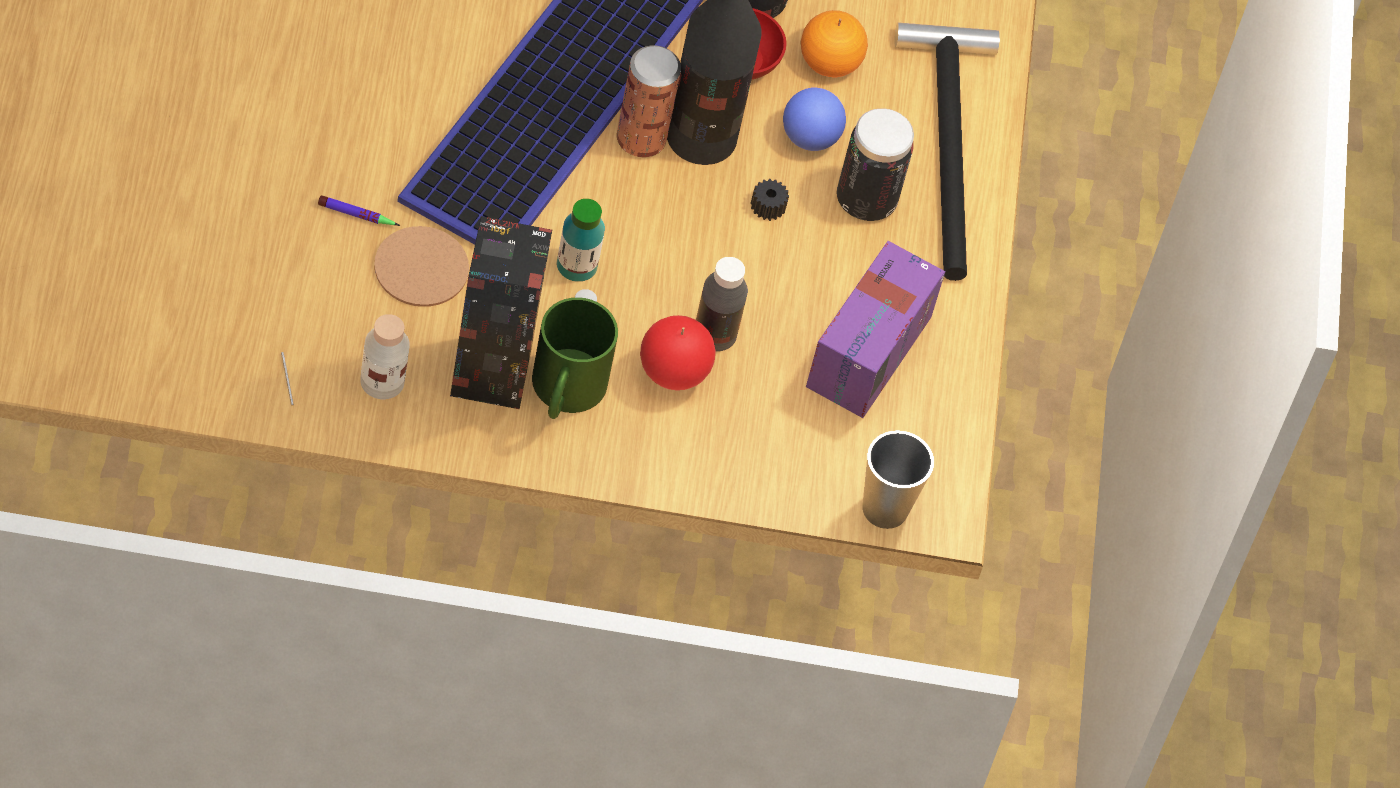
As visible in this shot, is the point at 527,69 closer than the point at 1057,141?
Yes

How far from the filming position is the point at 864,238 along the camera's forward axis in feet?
15.982

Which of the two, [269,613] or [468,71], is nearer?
[269,613]

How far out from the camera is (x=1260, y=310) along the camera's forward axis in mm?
4624

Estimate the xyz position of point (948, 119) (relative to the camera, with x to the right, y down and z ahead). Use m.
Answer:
(0.264, -0.291, 4.938)

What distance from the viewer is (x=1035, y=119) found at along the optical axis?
5894mm

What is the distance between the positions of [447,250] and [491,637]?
609mm

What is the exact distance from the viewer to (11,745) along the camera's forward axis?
181.04 inches

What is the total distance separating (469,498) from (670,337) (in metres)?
0.851

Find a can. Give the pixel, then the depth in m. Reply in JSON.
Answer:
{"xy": [648, 101], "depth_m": 4.803}

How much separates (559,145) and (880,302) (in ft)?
1.300

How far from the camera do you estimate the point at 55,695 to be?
450.3cm

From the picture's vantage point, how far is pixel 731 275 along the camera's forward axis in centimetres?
468.1

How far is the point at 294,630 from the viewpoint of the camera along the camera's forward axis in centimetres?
434.6

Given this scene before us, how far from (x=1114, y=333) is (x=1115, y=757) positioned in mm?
790

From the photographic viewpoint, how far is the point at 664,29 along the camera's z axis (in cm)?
496.5

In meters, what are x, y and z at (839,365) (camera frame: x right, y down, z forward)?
(0.141, -0.029, 4.700)

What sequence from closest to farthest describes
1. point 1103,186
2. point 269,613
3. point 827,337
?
point 269,613, point 827,337, point 1103,186

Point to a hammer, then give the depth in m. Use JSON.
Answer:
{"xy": [950, 124], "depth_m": 4.934}
